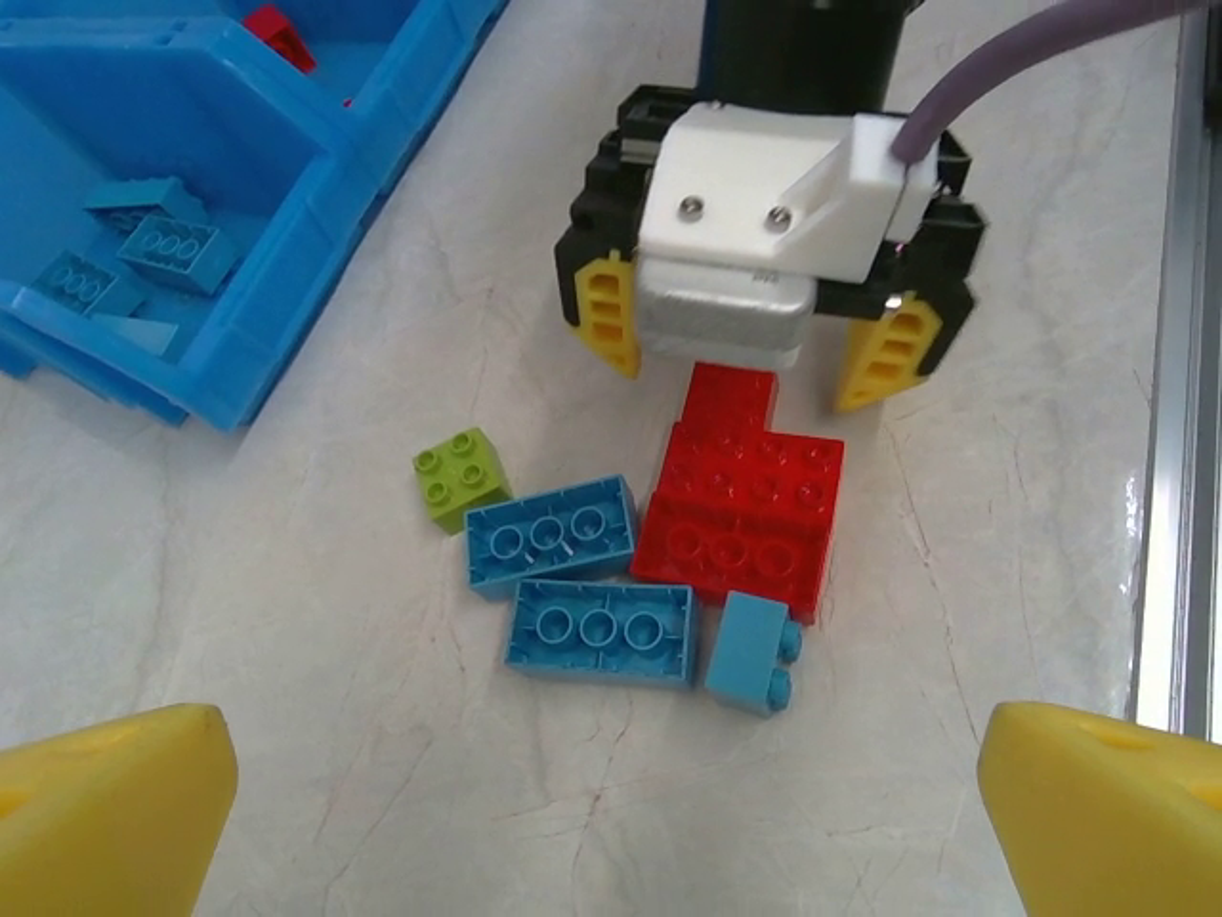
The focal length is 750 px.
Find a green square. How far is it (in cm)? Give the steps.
Location: (461, 474)
Edges: (424, 501), (499, 462)
Span in the image = sqrt((499 - 424)**2 + (501 - 462)**2) = 85 px
Actual span ~ 3.3 cm
Depth = focal length * actual span / span in the image = 750 * 3.3 / 85 = 29.1 cm
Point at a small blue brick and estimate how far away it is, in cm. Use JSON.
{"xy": [751, 654], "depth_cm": 23.0}
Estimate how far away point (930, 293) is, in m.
0.223
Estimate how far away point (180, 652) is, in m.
0.324
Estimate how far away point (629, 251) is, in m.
0.237
